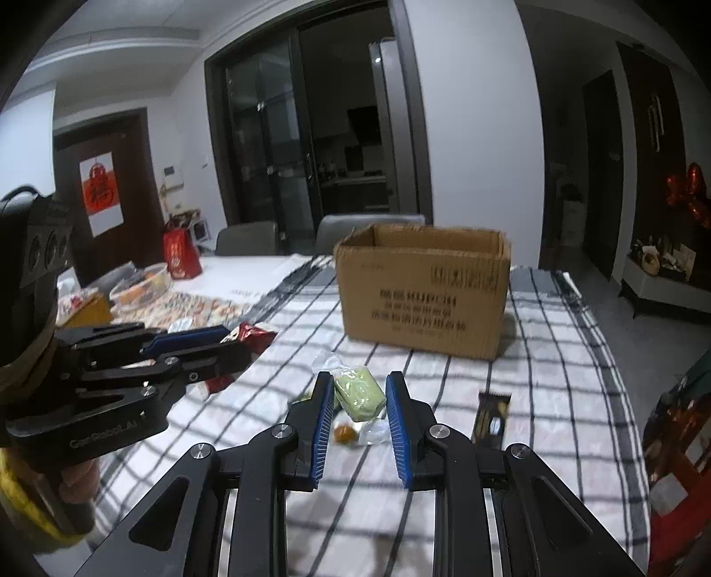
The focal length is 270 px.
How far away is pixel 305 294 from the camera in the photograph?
0.607 metres

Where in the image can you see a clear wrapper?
(373, 433)

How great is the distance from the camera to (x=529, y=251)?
122.5 centimetres

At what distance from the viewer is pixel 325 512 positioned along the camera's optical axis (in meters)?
0.201

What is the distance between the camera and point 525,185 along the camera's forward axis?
1.068 metres

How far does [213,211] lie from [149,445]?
213.3 centimetres

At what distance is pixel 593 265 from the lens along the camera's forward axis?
7.043 feet

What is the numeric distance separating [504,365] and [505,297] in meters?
0.106

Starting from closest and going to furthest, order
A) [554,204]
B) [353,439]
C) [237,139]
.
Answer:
[353,439] → [237,139] → [554,204]

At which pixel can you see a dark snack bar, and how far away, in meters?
(491, 417), 0.261 meters

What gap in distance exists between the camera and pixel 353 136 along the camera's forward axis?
3.324 meters

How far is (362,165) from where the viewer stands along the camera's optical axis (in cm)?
355.1

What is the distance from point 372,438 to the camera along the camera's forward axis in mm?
273

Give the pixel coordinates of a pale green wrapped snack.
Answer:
[359,392]

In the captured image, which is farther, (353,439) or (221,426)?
(221,426)

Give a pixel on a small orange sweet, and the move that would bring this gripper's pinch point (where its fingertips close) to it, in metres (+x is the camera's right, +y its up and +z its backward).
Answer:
[345, 433], offset (-0.017, -0.101, -0.143)

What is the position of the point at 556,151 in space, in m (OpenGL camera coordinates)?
(2.458, 1.930, -2.350)

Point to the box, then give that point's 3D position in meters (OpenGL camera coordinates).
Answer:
[422, 293], at (0.080, 0.015, -0.340)

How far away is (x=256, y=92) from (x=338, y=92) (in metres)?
2.101

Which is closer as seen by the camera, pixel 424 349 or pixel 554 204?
pixel 424 349

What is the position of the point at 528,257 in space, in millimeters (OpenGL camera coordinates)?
(893, 256, -1242)

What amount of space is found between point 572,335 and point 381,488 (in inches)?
15.16
